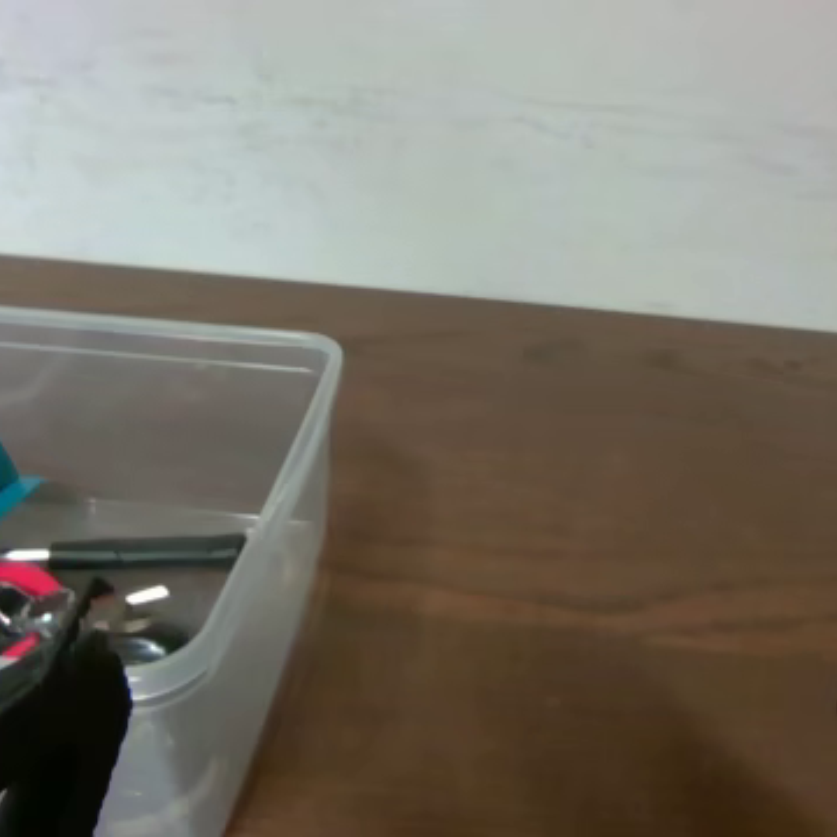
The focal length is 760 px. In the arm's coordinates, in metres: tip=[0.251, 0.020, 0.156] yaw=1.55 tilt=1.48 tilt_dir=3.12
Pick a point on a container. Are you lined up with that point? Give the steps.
Container: pixel (163, 415)
Spot straight below the gripper: below the image
Offset right in the image ≈ -0.142 m
Offset up in the image ≈ 0.234 m
Image right, in the arm's axes = (cos(yaw), sin(yaw)) = (cos(1.55), sin(1.55)) = (0.021, 1.000)
Image up, in the arm's axes = (-sin(yaw), cos(yaw)) = (-1.000, 0.021)
Move = offset right * image right + offset up * image up = -0.142 * (0.021, 1.000) + 0.234 * (-1.000, 0.021) = (-0.237, -0.137) m
New position = tip + move = (0.251, 0.020) + (-0.237, -0.137) = (0.014, -0.117) m
Length of the move = sqrt((-0.237)^2 + (-0.137)^2) = 0.274 m
Lined up (within 0.02 m)? 0.274 >= 0.02, so no
